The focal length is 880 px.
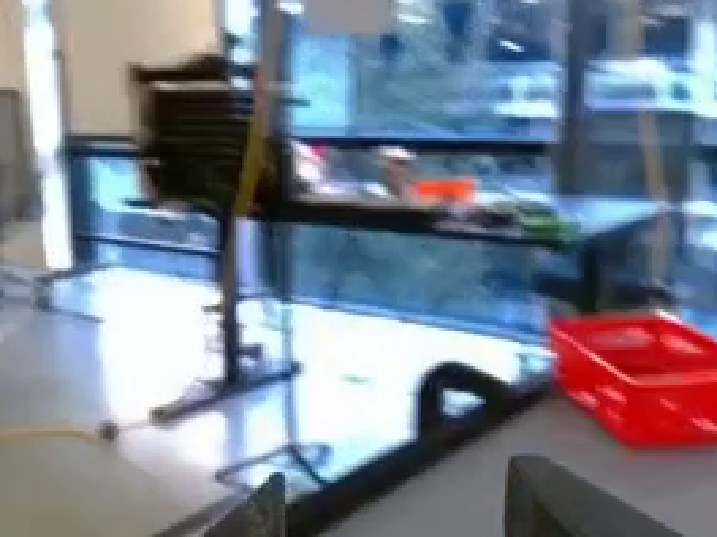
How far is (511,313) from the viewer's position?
3.626 metres

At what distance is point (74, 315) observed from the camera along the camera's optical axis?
4182 millimetres

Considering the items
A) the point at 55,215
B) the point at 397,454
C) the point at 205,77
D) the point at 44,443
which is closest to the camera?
the point at 397,454

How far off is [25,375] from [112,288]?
2.820ft

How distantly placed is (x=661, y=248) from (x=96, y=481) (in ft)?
5.772

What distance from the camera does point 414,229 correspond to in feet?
7.346

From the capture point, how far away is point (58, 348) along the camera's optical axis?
3.739m

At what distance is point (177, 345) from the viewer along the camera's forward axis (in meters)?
3.775

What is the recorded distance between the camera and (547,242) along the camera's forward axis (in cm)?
205.3

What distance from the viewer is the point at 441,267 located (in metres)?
3.740

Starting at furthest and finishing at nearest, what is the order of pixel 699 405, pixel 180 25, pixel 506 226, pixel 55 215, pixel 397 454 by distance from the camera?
pixel 55 215 → pixel 180 25 → pixel 506 226 → pixel 699 405 → pixel 397 454

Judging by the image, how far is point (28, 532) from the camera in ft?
7.035

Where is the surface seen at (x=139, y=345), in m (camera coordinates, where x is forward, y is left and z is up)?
(3.791, 0.965, -0.342)

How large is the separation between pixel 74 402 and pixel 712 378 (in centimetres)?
280.7

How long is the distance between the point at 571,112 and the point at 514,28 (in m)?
0.396

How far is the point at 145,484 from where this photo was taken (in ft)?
8.014

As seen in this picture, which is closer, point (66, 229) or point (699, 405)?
point (699, 405)

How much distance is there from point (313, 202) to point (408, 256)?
4.676 ft

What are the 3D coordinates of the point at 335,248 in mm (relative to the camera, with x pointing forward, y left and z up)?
(3957, 113, 83)

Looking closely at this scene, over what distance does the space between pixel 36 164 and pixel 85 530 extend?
245.1 centimetres

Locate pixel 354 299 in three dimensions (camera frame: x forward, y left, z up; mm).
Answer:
(3956, 27, -147)

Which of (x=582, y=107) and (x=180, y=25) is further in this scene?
(x=180, y=25)
